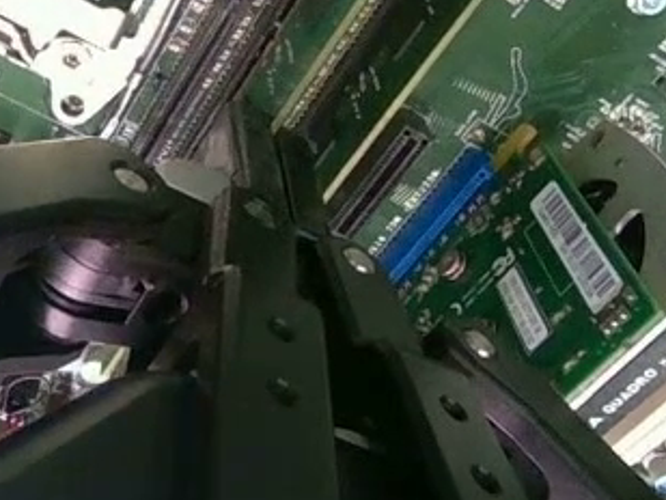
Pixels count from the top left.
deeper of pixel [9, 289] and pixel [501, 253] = pixel [501, 253]
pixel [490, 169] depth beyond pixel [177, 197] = 7.1 cm
